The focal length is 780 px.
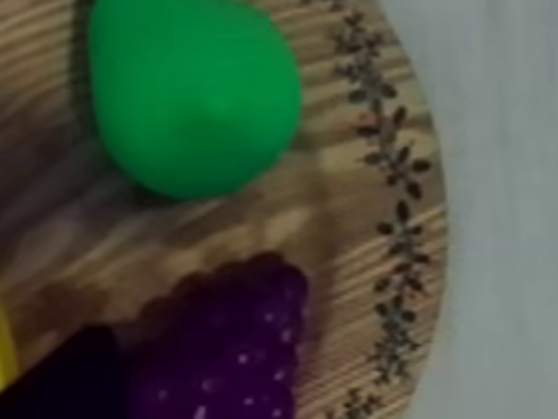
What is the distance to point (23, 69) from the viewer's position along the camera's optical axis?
0.907 feet

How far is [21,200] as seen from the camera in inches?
11.24

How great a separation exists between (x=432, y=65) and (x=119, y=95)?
15.0 centimetres

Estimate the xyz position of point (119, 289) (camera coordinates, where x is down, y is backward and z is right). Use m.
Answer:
(0.032, -0.307, -0.064)

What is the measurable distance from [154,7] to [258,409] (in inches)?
5.92

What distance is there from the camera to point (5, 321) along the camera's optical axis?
267 millimetres

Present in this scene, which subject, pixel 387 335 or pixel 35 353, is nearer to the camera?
pixel 35 353

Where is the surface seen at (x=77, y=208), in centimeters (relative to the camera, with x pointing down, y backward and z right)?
(0.0, -29.6, -7.8)

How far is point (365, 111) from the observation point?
32.6 cm

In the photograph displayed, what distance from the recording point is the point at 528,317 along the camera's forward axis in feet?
1.237

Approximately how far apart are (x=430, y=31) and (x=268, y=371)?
0.162m

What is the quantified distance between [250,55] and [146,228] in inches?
3.60

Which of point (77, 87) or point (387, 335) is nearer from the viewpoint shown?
point (77, 87)

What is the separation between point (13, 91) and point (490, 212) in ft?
0.721

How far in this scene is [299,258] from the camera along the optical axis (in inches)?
13.02

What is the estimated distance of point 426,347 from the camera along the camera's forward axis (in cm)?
35.3

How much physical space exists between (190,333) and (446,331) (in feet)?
0.443

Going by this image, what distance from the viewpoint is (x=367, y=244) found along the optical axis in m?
0.338

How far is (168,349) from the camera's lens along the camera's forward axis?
0.284 metres

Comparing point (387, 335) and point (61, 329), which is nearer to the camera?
point (61, 329)

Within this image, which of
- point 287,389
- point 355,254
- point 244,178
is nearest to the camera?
point 244,178

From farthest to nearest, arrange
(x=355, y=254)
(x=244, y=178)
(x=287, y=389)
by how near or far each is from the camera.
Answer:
(x=355, y=254) → (x=287, y=389) → (x=244, y=178)

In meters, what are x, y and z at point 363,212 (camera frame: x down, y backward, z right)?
(0.001, -0.335, 0.036)
